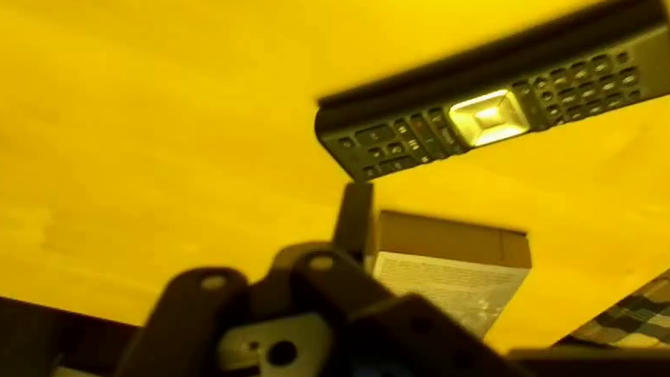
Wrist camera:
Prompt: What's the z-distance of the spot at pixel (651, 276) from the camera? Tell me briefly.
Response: About 45.8 centimetres from the camera.

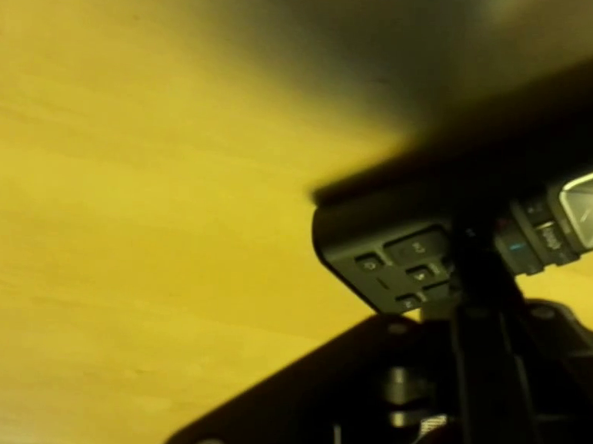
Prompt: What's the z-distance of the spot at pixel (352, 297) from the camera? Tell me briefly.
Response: About 24.0 centimetres from the camera.

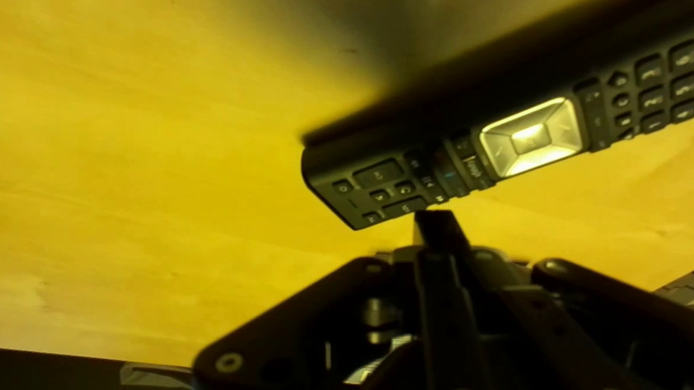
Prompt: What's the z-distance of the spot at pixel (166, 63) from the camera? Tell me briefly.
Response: About 17.0 centimetres from the camera.

